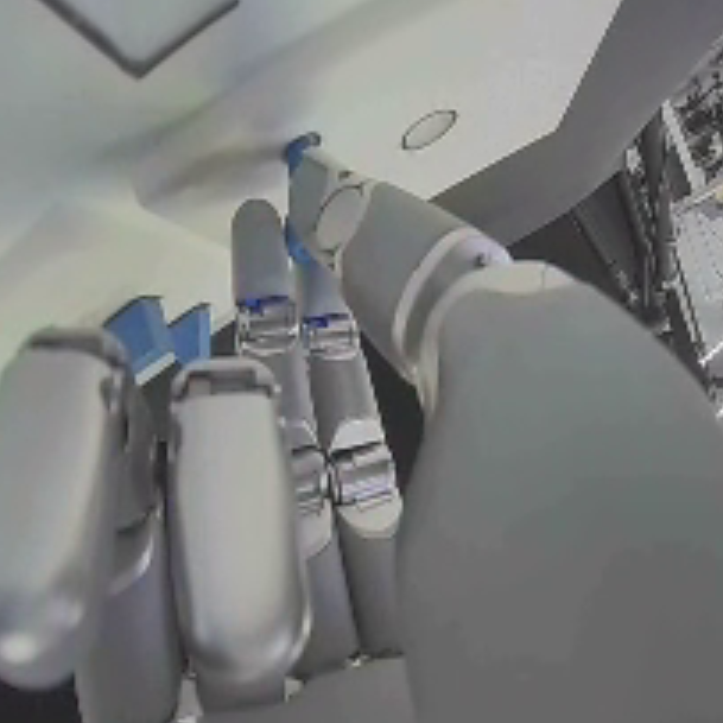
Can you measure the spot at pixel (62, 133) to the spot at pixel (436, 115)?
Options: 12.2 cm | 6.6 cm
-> 12.2 cm
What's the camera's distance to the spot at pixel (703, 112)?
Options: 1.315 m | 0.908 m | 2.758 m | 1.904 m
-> 2.758 m
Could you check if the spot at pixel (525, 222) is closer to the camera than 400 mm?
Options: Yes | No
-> No
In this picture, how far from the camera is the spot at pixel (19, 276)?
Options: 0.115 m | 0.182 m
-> 0.115 m
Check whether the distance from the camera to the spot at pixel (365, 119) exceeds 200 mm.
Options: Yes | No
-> No
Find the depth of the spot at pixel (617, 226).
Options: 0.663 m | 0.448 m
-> 0.663 m
